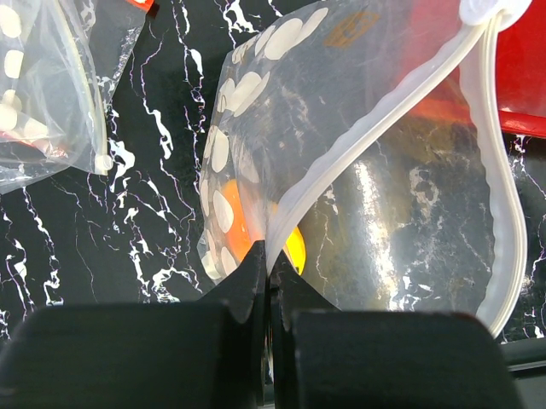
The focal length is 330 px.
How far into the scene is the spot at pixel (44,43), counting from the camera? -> 34.3 centimetres
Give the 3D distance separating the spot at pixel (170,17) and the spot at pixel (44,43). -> 13.5 centimetres
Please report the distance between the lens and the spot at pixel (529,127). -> 30.1 centimetres
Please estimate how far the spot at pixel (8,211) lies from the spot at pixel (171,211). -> 19.9 centimetres
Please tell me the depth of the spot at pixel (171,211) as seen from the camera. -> 36.2 centimetres
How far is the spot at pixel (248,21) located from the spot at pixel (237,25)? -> 1.2 centimetres
